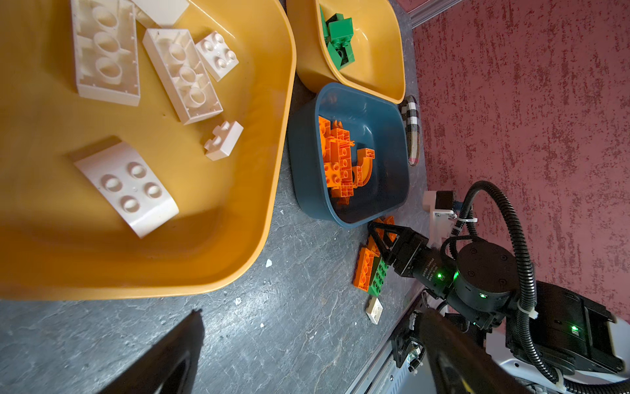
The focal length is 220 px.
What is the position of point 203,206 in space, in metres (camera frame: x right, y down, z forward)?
(-0.102, 0.010, 0.207)

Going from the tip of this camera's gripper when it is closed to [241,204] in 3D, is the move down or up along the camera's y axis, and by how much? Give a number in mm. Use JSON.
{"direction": "up", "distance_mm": 43}

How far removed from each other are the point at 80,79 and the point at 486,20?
0.848 metres

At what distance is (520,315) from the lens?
224mm

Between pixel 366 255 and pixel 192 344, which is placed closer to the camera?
pixel 192 344

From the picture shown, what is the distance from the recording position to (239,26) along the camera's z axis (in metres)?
0.223

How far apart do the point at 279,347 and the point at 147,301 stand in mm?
157

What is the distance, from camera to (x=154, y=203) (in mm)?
163

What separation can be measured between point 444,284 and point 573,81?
59.0cm

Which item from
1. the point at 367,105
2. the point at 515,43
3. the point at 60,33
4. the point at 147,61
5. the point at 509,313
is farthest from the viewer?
the point at 515,43

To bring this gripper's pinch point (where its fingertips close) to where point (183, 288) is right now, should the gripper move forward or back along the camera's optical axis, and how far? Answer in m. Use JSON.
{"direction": "forward", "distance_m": 0.041}

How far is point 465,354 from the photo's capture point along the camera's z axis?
0.225ft

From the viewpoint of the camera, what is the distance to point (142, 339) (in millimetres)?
173

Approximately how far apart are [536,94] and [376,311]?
0.641 m

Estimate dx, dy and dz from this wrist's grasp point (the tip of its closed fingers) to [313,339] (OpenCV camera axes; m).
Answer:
(0.001, 0.136, 0.210)

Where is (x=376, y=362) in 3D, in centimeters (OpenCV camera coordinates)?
(12.2, 29.7, 41.7)

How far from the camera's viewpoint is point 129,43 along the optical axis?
155mm

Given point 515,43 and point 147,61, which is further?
point 515,43

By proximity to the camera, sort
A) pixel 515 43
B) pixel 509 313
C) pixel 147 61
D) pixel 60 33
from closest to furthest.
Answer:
pixel 60 33, pixel 147 61, pixel 509 313, pixel 515 43

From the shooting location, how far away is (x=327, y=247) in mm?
336

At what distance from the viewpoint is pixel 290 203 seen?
289 mm

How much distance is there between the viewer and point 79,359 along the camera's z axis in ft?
0.488

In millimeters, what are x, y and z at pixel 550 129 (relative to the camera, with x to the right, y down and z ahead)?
(592, -152, 545)

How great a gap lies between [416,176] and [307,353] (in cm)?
50.2

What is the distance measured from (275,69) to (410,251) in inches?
11.72

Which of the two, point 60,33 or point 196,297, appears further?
point 196,297

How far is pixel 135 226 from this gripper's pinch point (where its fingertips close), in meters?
0.143
